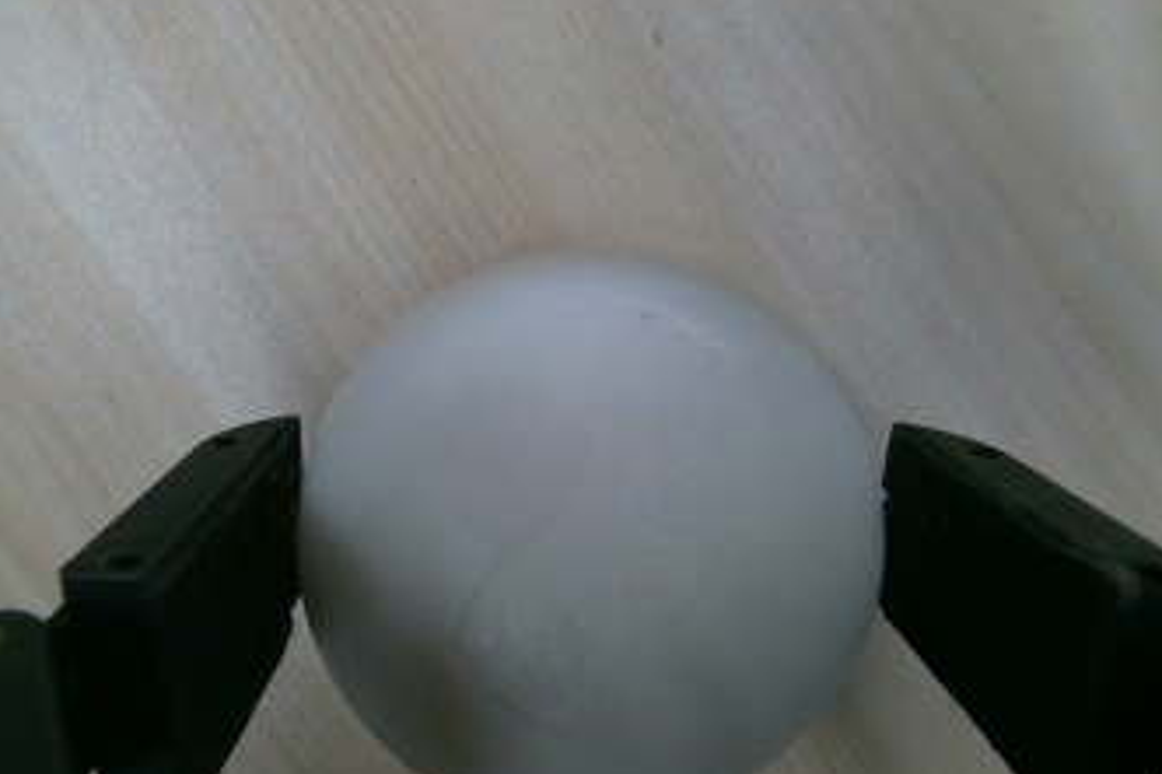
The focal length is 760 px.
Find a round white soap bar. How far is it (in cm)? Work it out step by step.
Pixel: (589, 534)
Opposite edges: (302, 535), (880, 535)
Apparent span = 880 − 302 = 578 px
Real span ≈ 5.6 cm
Depth = focal length × real span ÷ apparent span = 760 × 5.6 ÷ 578 = 7.4 cm
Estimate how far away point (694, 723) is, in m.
0.069
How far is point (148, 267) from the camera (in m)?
0.110
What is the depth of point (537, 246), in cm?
10.9
